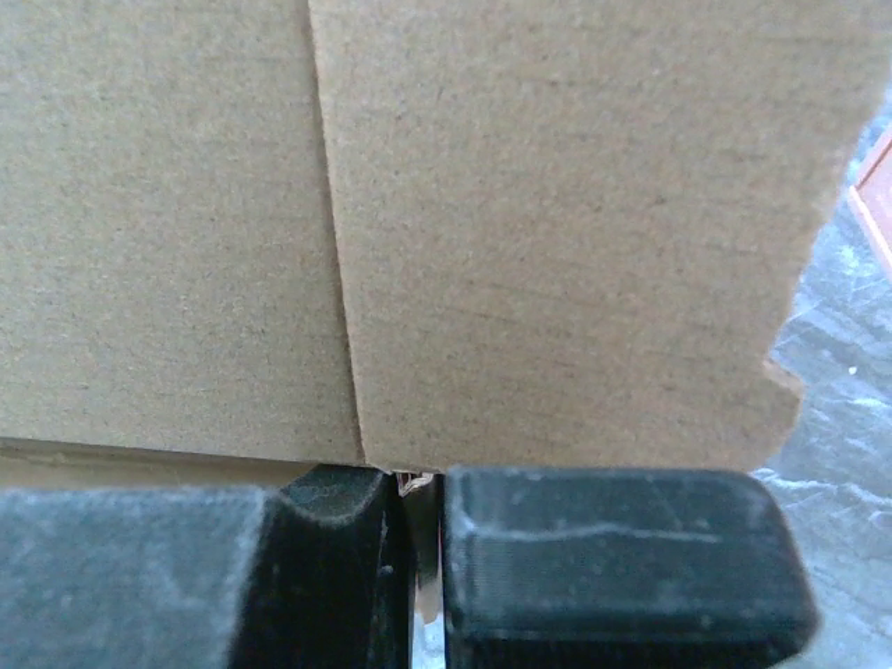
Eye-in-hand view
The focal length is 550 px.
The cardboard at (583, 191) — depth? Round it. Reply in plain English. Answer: Its depth is about 7 cm.
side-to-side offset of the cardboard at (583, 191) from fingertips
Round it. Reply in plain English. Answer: For the cardboard at (583, 191): 2 cm to the right.
